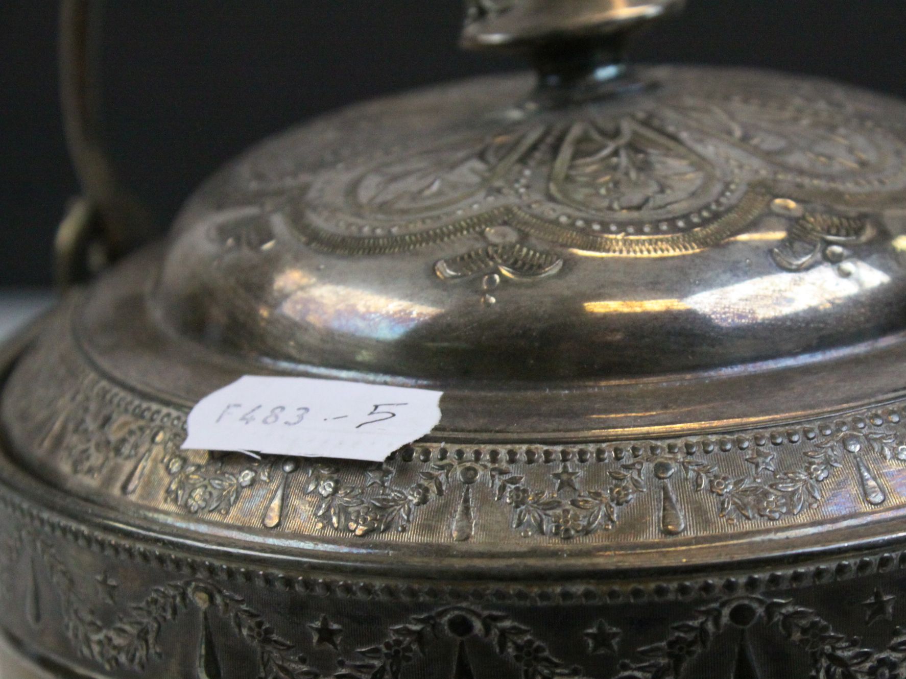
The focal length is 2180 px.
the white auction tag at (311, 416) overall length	26 millimeters
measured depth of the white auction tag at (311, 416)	226 millimeters
